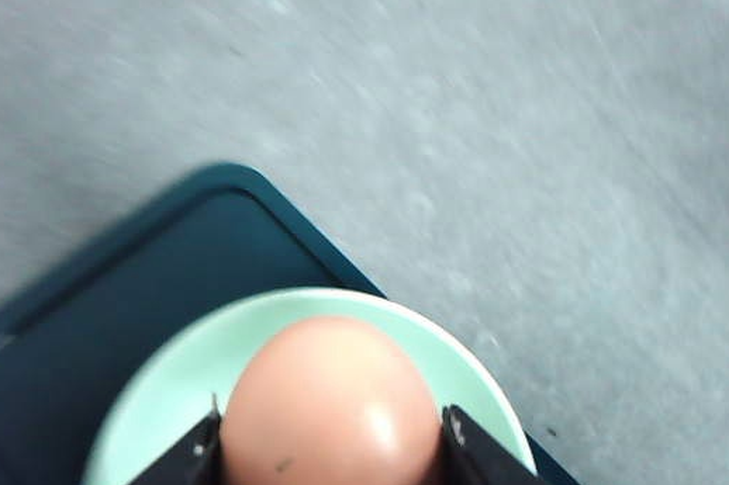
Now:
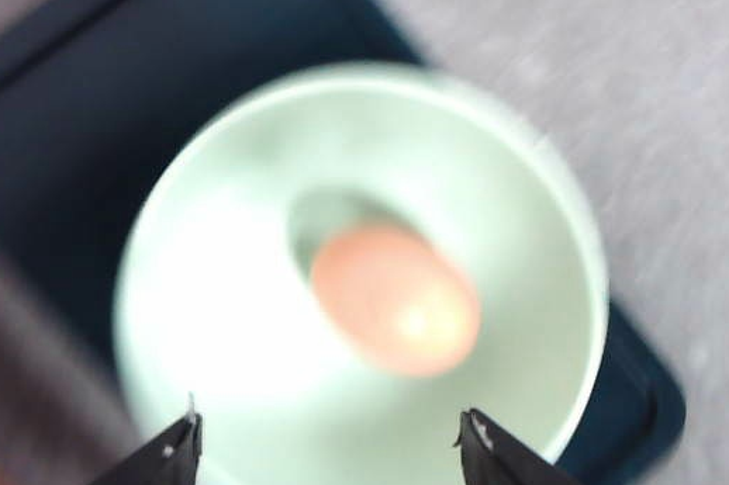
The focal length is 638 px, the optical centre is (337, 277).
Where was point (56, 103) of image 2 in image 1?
[59, 346]
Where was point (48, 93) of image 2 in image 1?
[52, 338]
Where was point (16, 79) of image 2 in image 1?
[26, 330]
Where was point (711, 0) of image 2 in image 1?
[602, 213]
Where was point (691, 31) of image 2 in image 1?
[591, 238]
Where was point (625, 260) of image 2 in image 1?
[581, 438]
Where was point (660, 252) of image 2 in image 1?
[613, 427]
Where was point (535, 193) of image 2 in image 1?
[466, 374]
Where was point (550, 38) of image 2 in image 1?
[473, 255]
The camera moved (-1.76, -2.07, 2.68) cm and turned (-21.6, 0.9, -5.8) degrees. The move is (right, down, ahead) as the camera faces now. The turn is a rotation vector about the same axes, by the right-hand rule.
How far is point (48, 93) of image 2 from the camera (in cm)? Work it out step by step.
In image 1: (52, 338)
Lens distortion: small
Corrected for the turn = (52, 338) rotated by (21.6, -0.9, 5.8) degrees = (34, 60)
Shift in y = 60 - 93 = -33 px
Pixels from centre = 60 - 277 = -217 px
Depth = (focal length * move down - pixels from centre * move ahead) / shift = (638 * (-2.07) - (-217) * 2.68) / (-33) = (-1320.66 - (-581.56)) / (-33) = -739.1 / (-33) = 22.4 cm
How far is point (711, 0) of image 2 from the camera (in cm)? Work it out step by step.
In image 1: (602, 213)
Lens distortion: small
Corrected for the turn = (602, 213) rotated by (21.6, -0.9, 5.8) degrees = (637, -19)
Shift in x = 637 - 711 = -74 px
Pixels from centre = 637 - 337 = 300 px
Depth = (focal length * move right - pixels from centre * move ahead) / shift = (638 * (-1.76) - 300 * 2.68) / (-74) = (-1122.88 - 804) / (-74) = -1926.88 / (-74) = 26.0 cm
